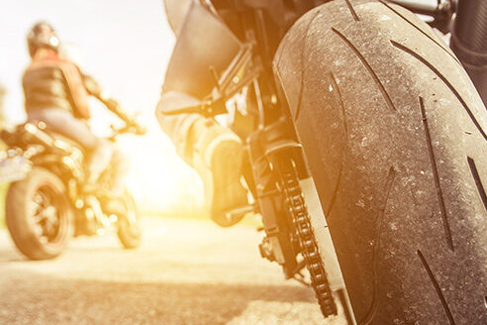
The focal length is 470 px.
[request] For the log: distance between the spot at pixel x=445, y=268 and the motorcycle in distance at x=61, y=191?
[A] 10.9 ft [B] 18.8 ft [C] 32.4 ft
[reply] A
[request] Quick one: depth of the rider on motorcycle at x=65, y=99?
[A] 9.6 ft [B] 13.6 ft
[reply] B
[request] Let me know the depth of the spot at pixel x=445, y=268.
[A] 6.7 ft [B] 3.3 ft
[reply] B
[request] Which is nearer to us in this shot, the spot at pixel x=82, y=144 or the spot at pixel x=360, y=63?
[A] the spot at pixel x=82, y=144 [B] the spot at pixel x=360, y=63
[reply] B
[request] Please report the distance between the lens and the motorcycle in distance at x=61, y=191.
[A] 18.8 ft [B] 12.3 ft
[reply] B
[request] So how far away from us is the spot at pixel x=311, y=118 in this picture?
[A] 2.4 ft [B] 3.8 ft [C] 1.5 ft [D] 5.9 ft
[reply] B
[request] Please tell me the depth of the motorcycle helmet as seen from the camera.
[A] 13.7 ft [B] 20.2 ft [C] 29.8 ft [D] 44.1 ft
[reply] A
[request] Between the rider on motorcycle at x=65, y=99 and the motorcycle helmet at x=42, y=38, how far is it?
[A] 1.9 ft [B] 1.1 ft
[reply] A
